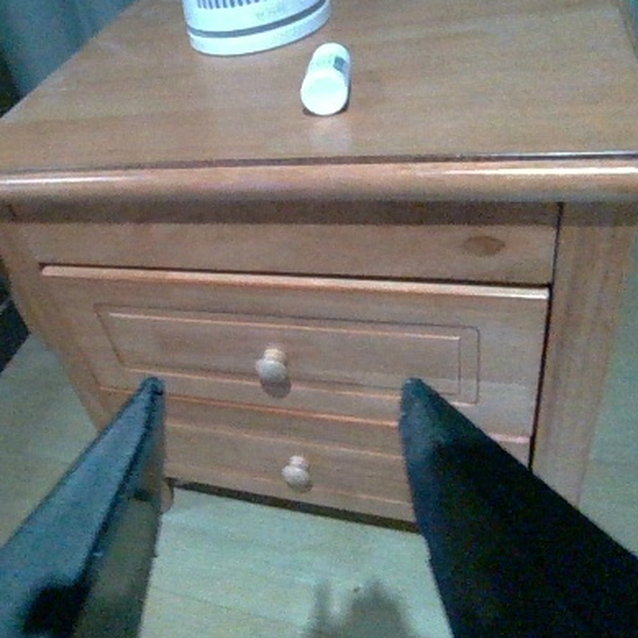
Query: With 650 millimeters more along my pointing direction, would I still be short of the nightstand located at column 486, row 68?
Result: No
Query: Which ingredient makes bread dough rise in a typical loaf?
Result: Yeast
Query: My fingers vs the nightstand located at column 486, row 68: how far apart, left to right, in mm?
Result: 167 right
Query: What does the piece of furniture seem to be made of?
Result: It seems to be made of wood with a brown finish.
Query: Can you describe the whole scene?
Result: A brown nightstand with two drawers, each with a round knob, stands on a light floor. On top are a small white cylinder lying on its side and part of a white, slotted object. Two dark gripper fingers reach in from the bottom of the view.
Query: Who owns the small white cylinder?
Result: I can't tell from the photo who owns it.
